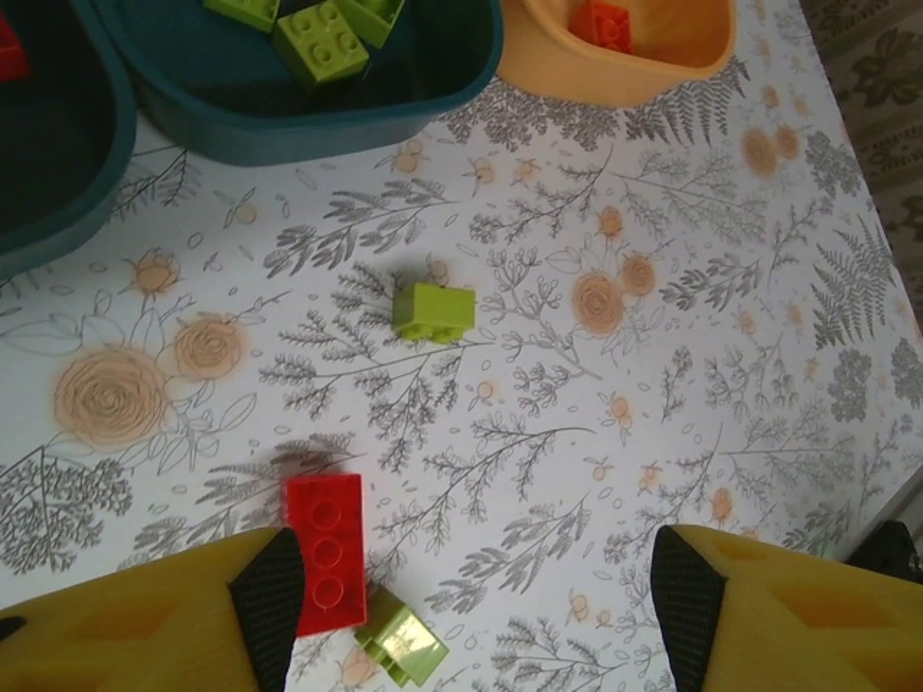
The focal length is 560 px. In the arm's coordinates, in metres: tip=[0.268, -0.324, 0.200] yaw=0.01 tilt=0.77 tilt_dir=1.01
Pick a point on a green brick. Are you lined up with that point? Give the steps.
Green brick: pixel (407, 640)
Where the gripper would land, going straight down: (297, 492)
Error right in the picture ≈ 0.046 m
Error up in the picture ≈ -0.063 m
Picture right, in the arm's axes = (cos(yaw), sin(yaw)) = (cos(0.01), sin(0.01)) = (1.000, 0.010)
Picture up, in the arm's axes = (-sin(yaw), cos(yaw)) = (-0.010, 1.000)
Move = error right × picture right + error up × picture up = 0.046 × (1.000, 0.010) + (-0.063) × (-0.010, 1.000) = (0.047, -0.063) m
Target = tip + move = (0.268, -0.324) + (0.047, -0.063) = (0.315, -0.387) m
Distance to move = √(0.047² + (-0.063)²) = 0.079 m
Lined up (within 0.02 m)? 0.079 ≥ 0.02, so no
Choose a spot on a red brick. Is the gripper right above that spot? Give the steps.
Red brick: pixel (325, 548)
Where the gripper would land, going straight down: (297, 492)
Error right in the picture ≈ 0.013 m
Error up in the picture ≈ -0.024 m
Picture right, in the arm's axes = (cos(yaw), sin(yaw)) = (cos(0.01), sin(0.01)) = (1.000, 0.010)
Picture up, in the arm's axes = (-sin(yaw), cos(yaw)) = (-0.010, 1.000)
Move = error right × picture right + error up × picture up = 0.013 × (1.000, 0.010) + (-0.024) × (-0.010, 1.000) = (0.013, -0.024) m
Target = tip + move = (0.268, -0.324) + (0.013, -0.024) = (0.281, -0.348) m
Distance to move = √(0.013² + (-0.024)²) = 0.027 m
Lined up (within 0.02 m)? 0.027 ≥ 0.02, so no
